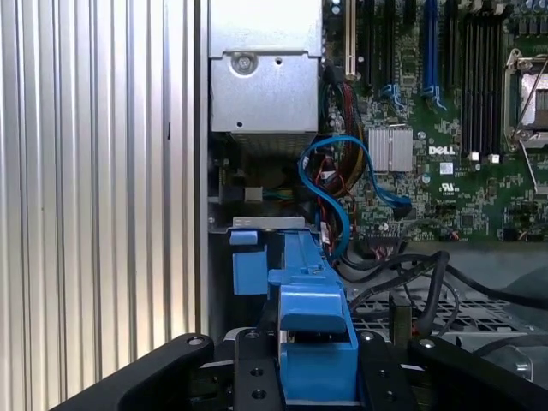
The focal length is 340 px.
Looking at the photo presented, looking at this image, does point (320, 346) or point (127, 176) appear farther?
point (127, 176)

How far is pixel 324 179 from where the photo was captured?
0.999 feet

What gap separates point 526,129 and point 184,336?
382 mm

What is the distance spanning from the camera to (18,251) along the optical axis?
1.201 feet

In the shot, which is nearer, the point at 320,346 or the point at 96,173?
the point at 320,346

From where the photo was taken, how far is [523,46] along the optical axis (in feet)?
1.101

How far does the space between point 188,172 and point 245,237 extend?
0.591ft

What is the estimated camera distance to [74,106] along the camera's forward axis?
36.0 centimetres

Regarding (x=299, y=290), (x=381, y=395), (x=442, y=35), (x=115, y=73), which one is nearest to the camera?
(x=381, y=395)

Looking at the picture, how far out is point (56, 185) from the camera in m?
0.363

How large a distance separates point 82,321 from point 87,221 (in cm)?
10.9

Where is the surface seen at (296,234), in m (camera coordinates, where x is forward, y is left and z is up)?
(0.210, -0.014, -0.015)

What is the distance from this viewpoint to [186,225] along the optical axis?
36.2 centimetres

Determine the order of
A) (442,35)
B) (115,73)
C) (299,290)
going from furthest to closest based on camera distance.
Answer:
(115,73)
(442,35)
(299,290)

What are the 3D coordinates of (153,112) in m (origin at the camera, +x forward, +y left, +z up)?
(0.360, 0.128, 0.104)

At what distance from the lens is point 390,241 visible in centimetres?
34.0

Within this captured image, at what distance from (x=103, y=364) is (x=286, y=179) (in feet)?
0.922

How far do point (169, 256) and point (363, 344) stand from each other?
0.949ft

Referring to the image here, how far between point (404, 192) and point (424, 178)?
0.074ft

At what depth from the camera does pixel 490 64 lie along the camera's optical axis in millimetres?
335

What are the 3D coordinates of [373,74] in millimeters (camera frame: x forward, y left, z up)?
(337, -100, 136)

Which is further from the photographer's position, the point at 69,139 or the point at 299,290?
the point at 69,139

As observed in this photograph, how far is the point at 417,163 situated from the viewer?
1.117 ft
